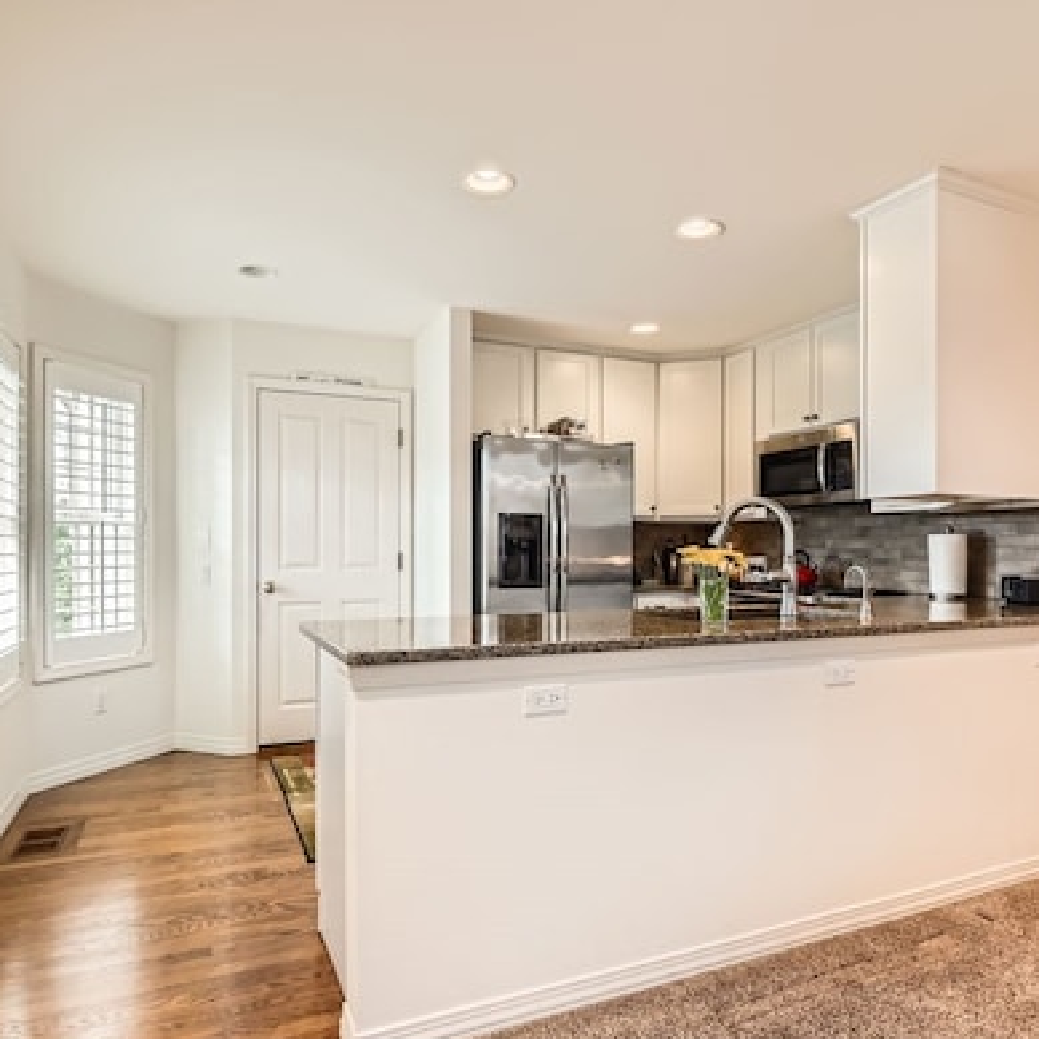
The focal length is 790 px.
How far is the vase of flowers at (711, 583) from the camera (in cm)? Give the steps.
Edges: (711, 545), (711, 632)
Actual span ≈ 27.1 cm
Apparent span = 632 - 545 = 87 px
Distance = focal length × actual span / apparent span = 790 × 27.1 / 87 = 246.1 cm
